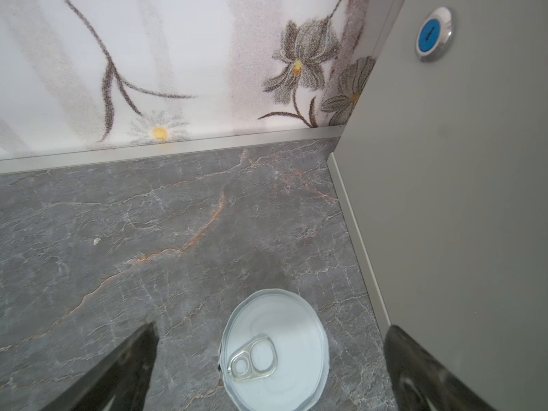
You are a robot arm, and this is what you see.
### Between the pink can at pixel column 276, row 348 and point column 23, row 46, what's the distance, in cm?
32.8 centimeters

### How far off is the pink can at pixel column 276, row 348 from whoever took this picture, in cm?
15.8 centimeters

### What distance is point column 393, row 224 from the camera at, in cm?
19.9 centimeters

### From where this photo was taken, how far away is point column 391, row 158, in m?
0.192 meters

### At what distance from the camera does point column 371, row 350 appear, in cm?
21.9 centimeters

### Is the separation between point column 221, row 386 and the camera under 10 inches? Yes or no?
yes

